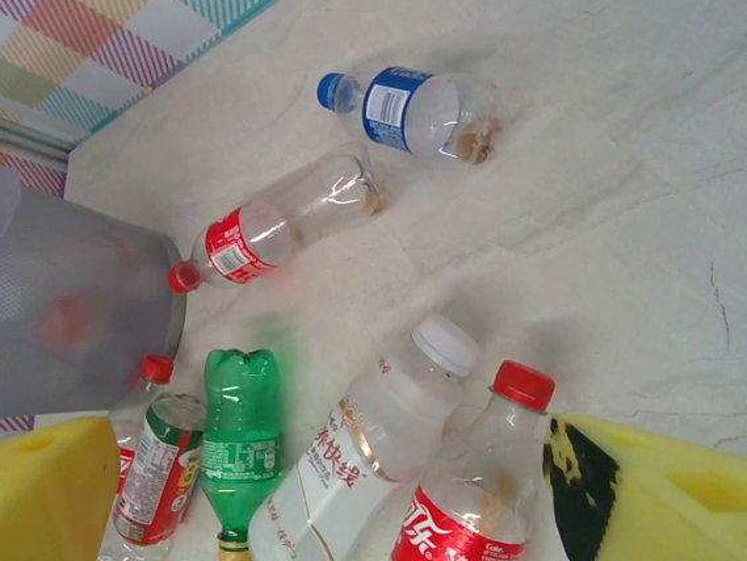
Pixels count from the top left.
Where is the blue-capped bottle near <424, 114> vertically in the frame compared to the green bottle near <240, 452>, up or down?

up

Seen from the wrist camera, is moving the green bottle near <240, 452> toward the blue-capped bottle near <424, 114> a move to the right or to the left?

right

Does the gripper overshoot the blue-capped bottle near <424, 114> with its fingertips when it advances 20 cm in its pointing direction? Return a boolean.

false

